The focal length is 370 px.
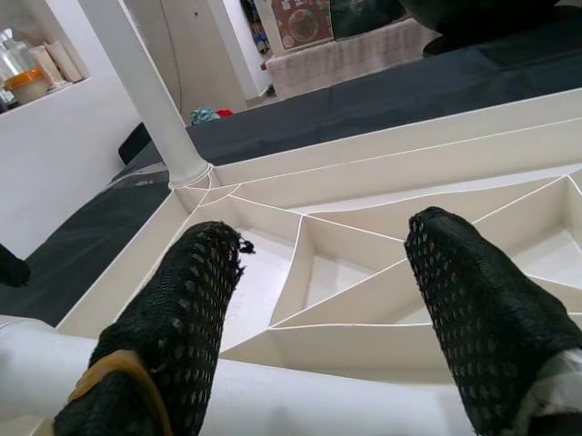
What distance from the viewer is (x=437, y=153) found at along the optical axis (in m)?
0.271

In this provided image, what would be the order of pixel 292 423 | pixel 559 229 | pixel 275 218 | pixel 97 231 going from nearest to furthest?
pixel 292 423
pixel 559 229
pixel 275 218
pixel 97 231

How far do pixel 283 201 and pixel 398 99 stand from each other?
0.883ft

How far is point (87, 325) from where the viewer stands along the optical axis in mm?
252

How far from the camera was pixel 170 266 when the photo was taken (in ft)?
0.245

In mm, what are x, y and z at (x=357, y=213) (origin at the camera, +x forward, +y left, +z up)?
(243, -47, 1)

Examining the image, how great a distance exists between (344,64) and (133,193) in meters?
0.698

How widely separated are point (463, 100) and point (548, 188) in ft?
0.878

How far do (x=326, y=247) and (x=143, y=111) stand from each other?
22.0 cm

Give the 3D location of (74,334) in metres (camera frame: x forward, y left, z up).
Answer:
(0.241, 0.141, -0.080)

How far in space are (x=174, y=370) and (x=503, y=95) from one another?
45.8 centimetres

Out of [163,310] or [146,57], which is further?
[146,57]

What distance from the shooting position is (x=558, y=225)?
20.5 centimetres

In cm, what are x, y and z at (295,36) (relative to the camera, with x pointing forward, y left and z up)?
(99.1, -2.1, 48.2)

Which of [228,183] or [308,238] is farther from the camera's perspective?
[228,183]

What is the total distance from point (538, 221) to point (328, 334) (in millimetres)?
139

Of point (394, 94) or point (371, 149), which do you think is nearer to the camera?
point (371, 149)

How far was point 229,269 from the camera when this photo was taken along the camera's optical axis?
97 millimetres

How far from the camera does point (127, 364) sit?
5.6cm

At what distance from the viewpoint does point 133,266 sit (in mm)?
307

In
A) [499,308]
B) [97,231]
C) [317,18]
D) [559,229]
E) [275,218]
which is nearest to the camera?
[499,308]

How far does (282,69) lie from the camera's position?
1026 mm

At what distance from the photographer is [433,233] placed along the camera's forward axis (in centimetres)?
8.5
